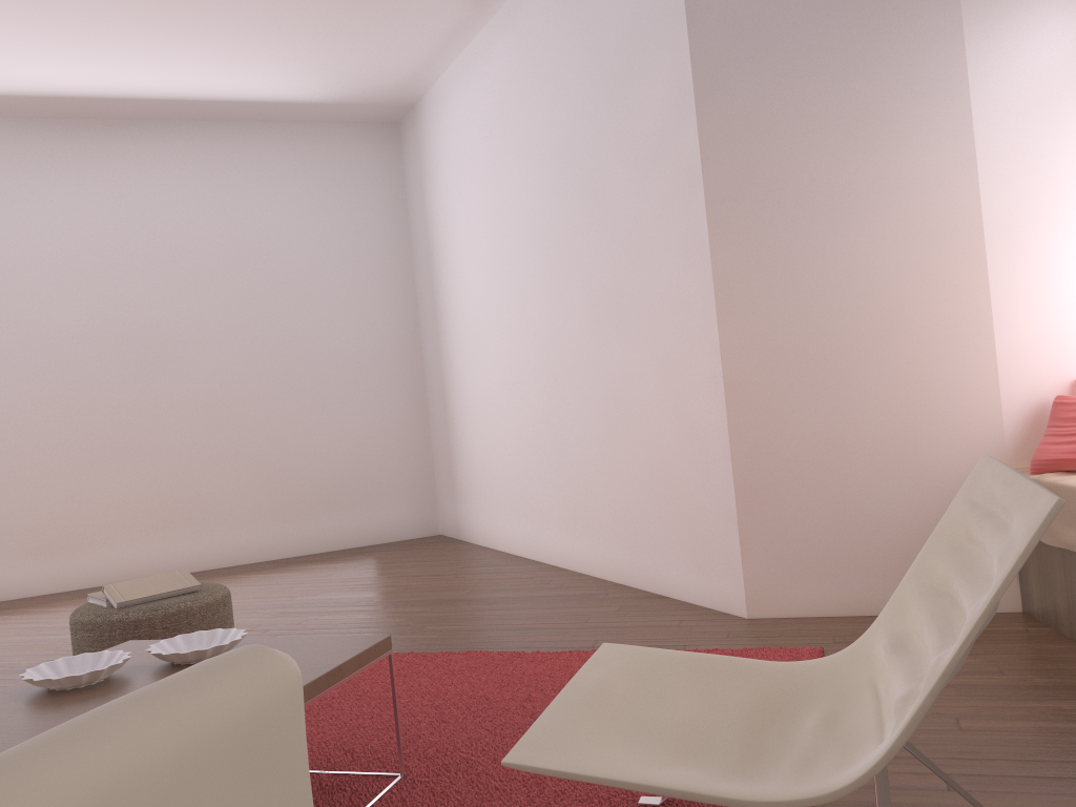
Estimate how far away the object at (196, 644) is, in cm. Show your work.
Opposite edges: (147, 651), (246, 632)
Physical size ≈ 26.2 cm
Size in pixels = √((246 − 147)² + (651 − 632)²) = 101 px
Focal length ≈ 930 px
Depth = focal length × physical size ÷ size in pixels = 930 × 26.2 ÷ 101 = 241.2 cm
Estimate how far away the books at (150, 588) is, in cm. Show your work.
Opposite edges: (88, 601), (196, 579)
Physical size ≈ 44.5 cm
Size in pixels = √((196 − 88)² + (601 − 579)²) = 110 px
Depth = focal length × physical size ÷ size in pixels = 930 × 44.5 ÷ 110 = 376.2 cm
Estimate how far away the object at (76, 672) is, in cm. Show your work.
Opposite edges: (21, 678), (131, 656)
Physical size ≈ 27.5 cm
Size in pixels = √((131 − 21)² + (678 − 656)²) = 112 px
Depth = focal length × physical size ÷ size in pixels = 930 × 27.5 ÷ 112 = 228.3 cm
